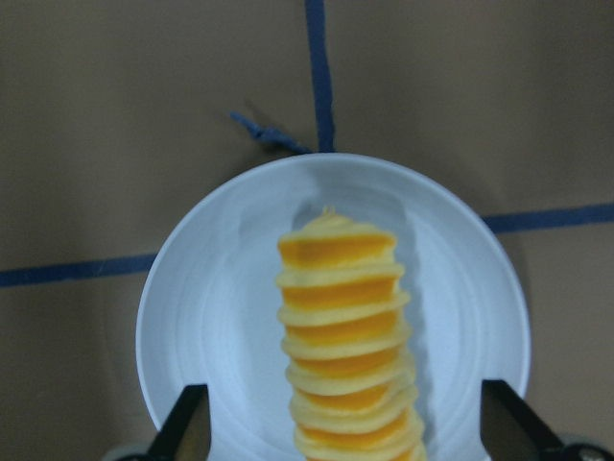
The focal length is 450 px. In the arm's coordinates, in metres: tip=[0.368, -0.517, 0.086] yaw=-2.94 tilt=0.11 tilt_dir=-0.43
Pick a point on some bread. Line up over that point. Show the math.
Bread: pixel (342, 327)
Spot straight below the gripper: (343, 354)
Offset right in the picture ~ -0.001 m
Offset up in the picture ~ 0.012 m
Picture right, in the arm's axes = (cos(yaw), sin(yaw)) = (cos(-2.94), sin(-2.94)) = (-0.980, -0.200)
Picture up, in the arm's axes = (-sin(yaw), cos(yaw)) = (0.200, -0.980)
Move = offset right * picture right + offset up * picture up = -0.001 * (-0.980, -0.200) + 0.012 * (0.200, -0.980) = (0.003, -0.012) m
New position = tip + move = (0.368, -0.517) + (0.003, -0.012) = (0.371, -0.529) m
Length of the move = sqrt(0.003**2 + (-0.012)**2) = 0.012 m
Lined up already (within 0.02 m)? 0.012 < 0.02, so yes
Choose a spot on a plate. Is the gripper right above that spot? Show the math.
Plate: pixel (210, 307)
Spot straight below the gripper: (343, 354)
Offset right in the picture ~ -0.074 m
Offset up in the picture ~ 0.011 m
Picture right, in the arm's axes = (cos(yaw), sin(yaw)) = (cos(-2.94), sin(-2.94)) = (-0.980, -0.200)
Picture up, in the arm's axes = (-sin(yaw), cos(yaw)) = (0.200, -0.980)
Move = offset right * picture right + offset up * picture up = -0.074 * (-0.980, -0.200) + 0.011 * (0.200, -0.980) = (0.075, 0.004) m
New position = tip + move = (0.368, -0.517) + (0.075, 0.004) = (0.443, -0.513) m
Length of the move = sqrt(0.075**2 + 0.004**2) = 0.075 m
Lined up (within 0.02 m)? 0.075 >= 0.02, so no
